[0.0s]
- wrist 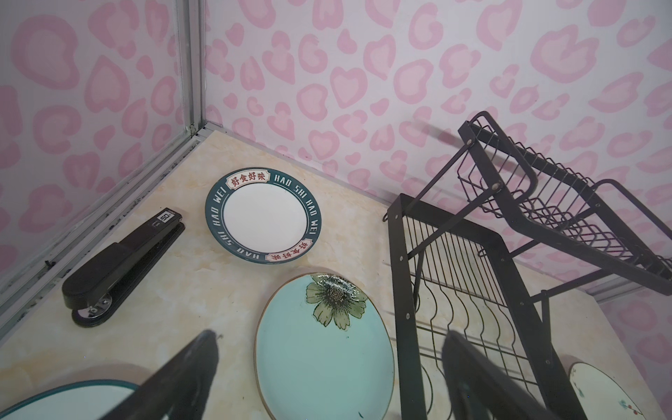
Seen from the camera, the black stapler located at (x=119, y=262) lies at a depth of 26.2 centimetres.
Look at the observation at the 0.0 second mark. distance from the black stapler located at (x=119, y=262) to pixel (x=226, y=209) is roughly 16.4 centimetres
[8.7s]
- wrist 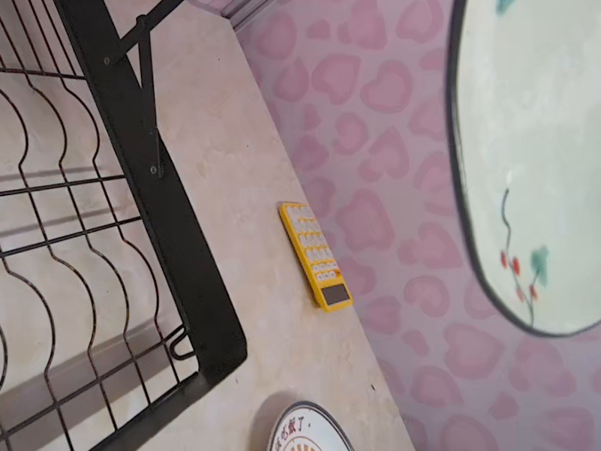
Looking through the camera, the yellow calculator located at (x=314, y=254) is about 68.6 centimetres away.
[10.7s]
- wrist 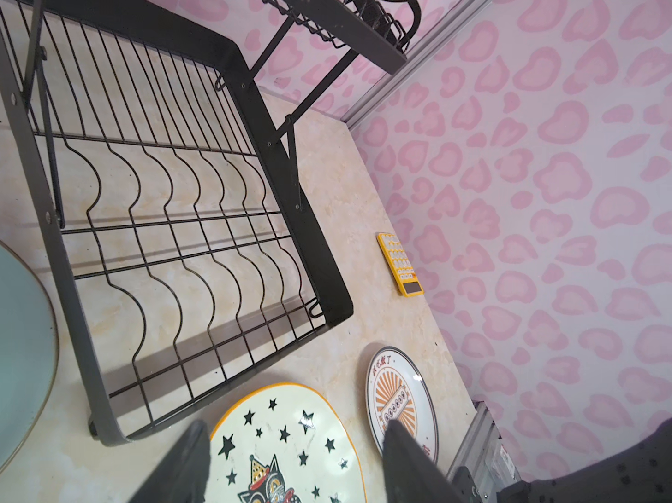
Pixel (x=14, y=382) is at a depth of 17.9 centimetres.
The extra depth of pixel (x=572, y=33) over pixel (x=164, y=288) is 34.4 centimetres.
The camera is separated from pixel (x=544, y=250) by 68.2 centimetres.
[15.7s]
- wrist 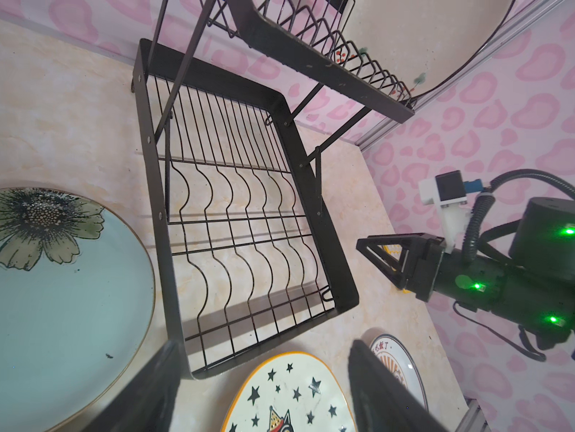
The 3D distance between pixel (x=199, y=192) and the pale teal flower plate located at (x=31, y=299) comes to 21.3 centimetres.
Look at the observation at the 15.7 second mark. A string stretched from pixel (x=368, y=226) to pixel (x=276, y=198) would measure 30.8 centimetres.
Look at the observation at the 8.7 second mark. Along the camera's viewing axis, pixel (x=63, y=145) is 37.3 centimetres out.
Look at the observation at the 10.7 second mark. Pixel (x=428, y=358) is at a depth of 64.0 centimetres.
